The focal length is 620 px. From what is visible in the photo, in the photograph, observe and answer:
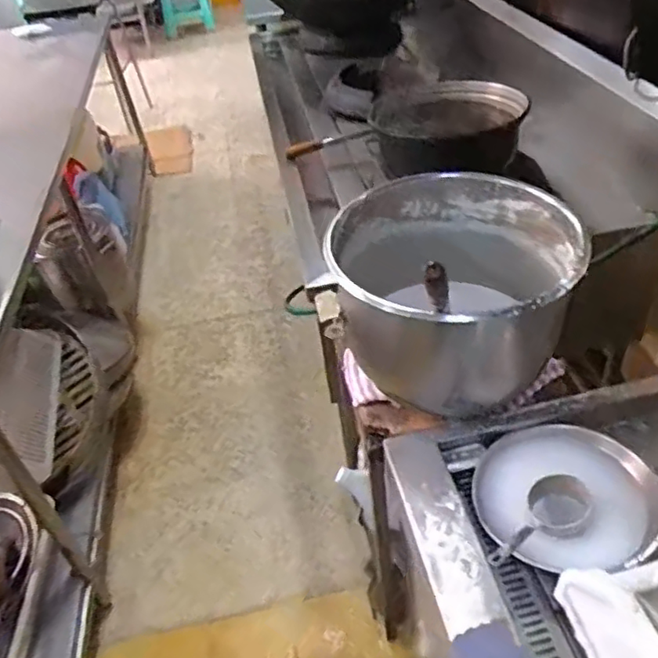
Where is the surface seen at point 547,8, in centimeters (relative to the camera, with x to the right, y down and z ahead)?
(74.9, -110.1, 210.8)

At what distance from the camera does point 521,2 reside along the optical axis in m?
2.224

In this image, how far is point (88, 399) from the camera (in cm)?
182.0

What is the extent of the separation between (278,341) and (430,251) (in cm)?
160.3

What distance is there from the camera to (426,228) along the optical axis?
1.134m

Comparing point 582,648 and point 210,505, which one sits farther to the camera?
point 210,505

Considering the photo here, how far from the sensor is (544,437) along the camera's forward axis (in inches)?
37.39

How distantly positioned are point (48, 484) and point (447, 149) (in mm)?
1364

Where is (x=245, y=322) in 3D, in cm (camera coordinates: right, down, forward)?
(-35.7, -2.9, 267.8)

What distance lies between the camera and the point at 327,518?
189.5cm

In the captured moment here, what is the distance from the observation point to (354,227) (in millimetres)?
1036

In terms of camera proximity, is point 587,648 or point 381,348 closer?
point 587,648

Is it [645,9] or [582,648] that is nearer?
[582,648]

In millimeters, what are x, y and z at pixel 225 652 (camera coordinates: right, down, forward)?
(-266, 840, 1629)

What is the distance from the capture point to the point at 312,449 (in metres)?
2.049

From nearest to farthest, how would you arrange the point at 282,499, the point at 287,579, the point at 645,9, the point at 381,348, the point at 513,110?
1. the point at 381,348
2. the point at 513,110
3. the point at 645,9
4. the point at 287,579
5. the point at 282,499

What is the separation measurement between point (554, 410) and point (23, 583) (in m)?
1.234

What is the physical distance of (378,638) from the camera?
1580 mm

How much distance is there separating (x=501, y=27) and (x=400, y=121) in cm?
80.6

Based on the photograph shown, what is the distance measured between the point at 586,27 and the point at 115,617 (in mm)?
2421

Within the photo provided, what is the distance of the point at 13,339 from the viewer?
1669 millimetres

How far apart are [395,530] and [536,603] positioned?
521mm

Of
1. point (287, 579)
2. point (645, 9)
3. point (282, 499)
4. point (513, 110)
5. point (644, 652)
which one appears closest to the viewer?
point (644, 652)
